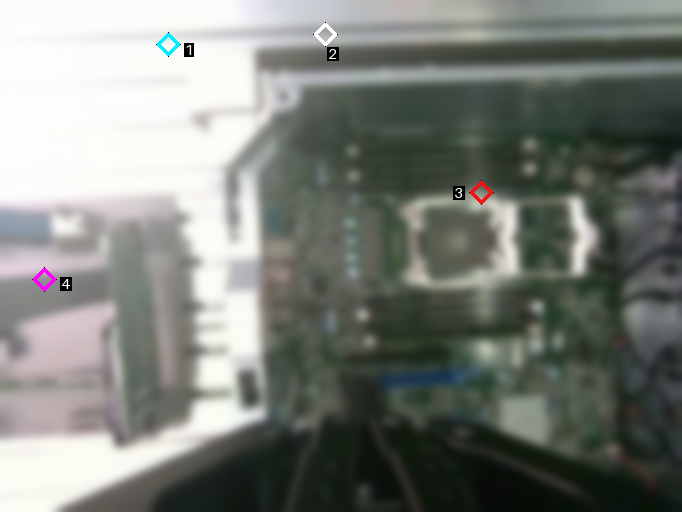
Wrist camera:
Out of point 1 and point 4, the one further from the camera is point 1.
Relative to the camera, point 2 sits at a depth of 37cm.
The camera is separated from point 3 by 36cm.
